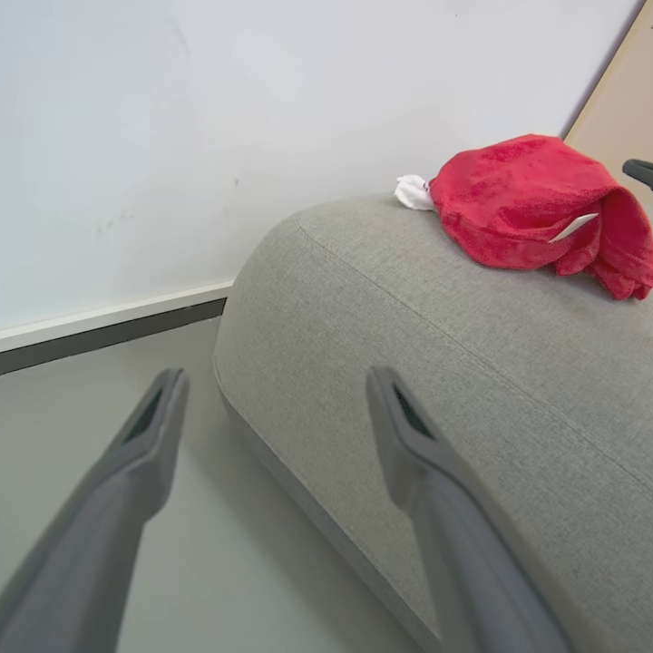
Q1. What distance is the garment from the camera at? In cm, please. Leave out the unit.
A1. 37.9

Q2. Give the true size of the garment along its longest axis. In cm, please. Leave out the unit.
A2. 19.3

